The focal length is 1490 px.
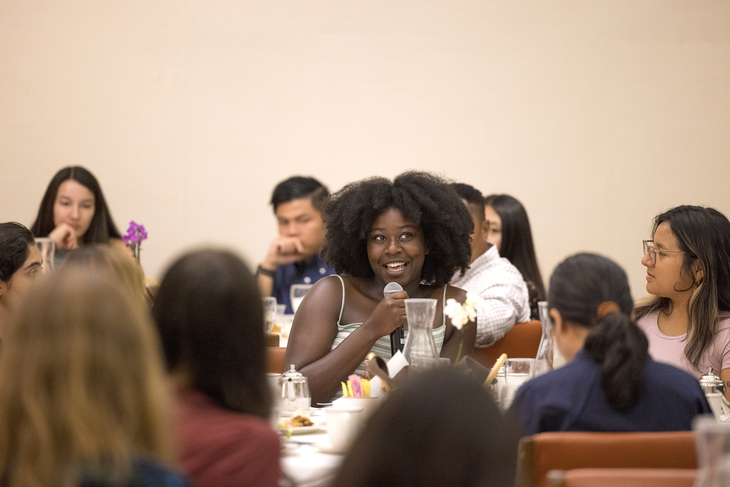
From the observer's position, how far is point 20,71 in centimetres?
1161

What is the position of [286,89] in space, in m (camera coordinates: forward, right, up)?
(11.73, -0.61, 1.21)

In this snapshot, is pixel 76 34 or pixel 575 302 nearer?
pixel 575 302

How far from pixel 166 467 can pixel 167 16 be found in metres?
9.83

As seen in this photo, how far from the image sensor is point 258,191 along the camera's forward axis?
11.7 metres

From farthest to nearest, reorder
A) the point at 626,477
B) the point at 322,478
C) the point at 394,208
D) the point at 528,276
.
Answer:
the point at 528,276 > the point at 394,208 > the point at 322,478 > the point at 626,477

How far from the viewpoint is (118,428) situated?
2.00 meters

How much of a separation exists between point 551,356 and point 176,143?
7919mm

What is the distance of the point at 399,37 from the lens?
11773mm

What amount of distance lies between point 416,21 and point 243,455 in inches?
374

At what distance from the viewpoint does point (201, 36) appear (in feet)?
38.1

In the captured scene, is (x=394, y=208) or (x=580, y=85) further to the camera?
(x=580, y=85)

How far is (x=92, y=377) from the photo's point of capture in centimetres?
198

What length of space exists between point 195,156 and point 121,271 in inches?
342

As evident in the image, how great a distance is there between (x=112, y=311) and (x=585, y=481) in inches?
38.3

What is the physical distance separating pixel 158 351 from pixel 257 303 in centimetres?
41

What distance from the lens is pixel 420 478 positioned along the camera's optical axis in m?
1.69

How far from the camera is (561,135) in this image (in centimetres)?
1180

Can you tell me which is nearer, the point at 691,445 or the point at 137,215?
the point at 691,445

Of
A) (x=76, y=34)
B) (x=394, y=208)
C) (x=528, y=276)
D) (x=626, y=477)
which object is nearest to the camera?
(x=626, y=477)

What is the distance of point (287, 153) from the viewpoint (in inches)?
461

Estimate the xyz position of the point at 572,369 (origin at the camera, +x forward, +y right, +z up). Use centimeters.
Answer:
(332, 46, -28)

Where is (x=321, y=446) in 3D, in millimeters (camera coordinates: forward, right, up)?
(3756, -109, -511)
